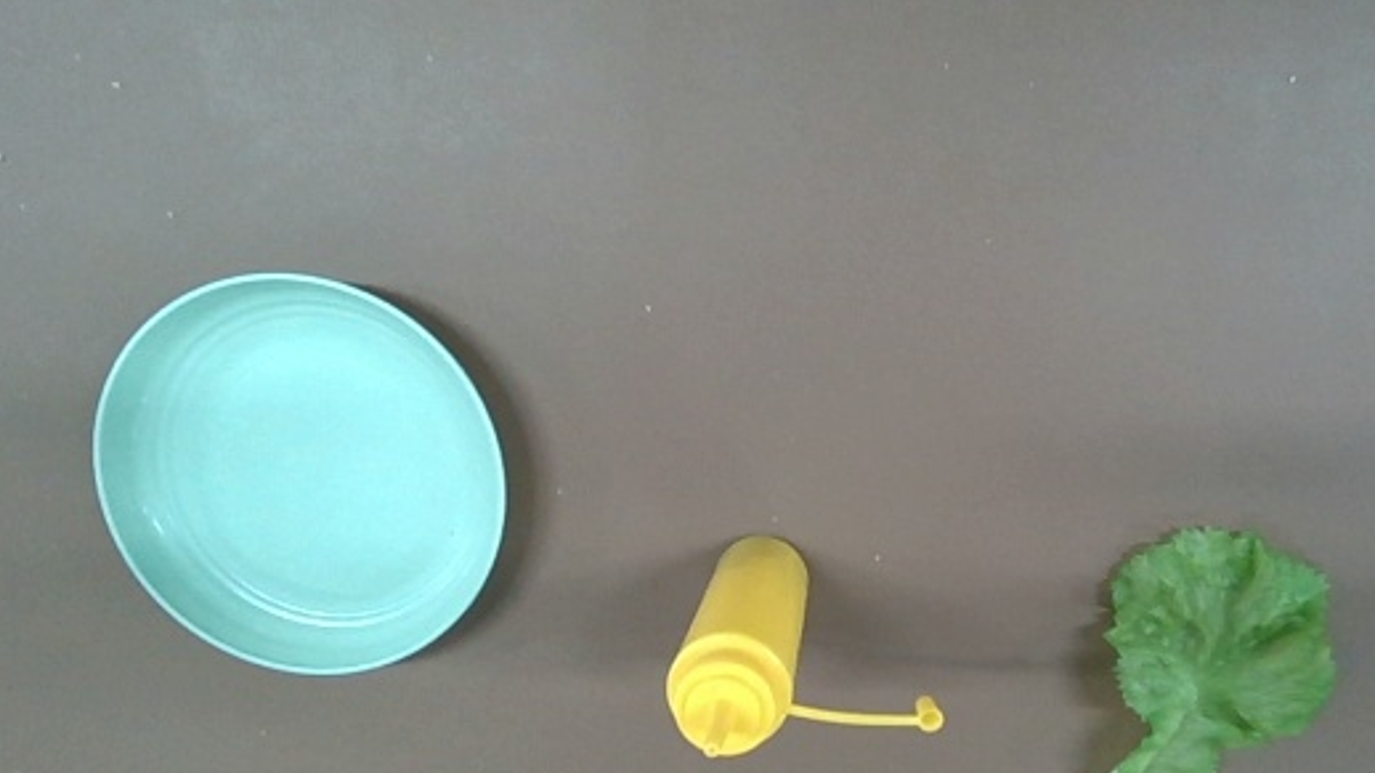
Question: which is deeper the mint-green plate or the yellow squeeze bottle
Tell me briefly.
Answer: Farther: the mint-green plate

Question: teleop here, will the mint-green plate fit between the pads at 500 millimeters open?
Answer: Yes.

